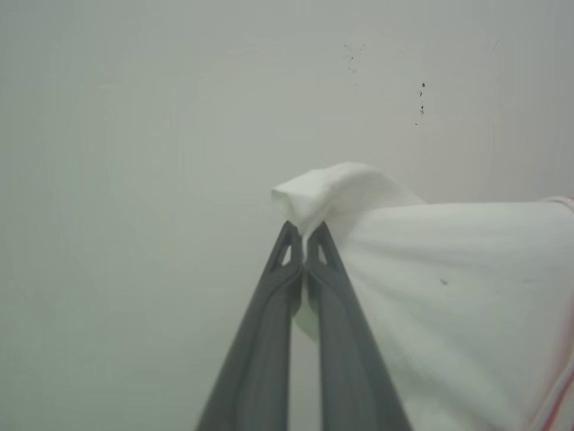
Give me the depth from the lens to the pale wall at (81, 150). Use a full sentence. The distance from the camera to the pale wall at (81, 150) is 0.395 m.
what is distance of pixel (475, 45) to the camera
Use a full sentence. Pixel (475, 45) is at a depth of 0.365 m.
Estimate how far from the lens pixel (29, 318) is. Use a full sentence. The camera is separated from pixel (29, 318) by 0.481 m.
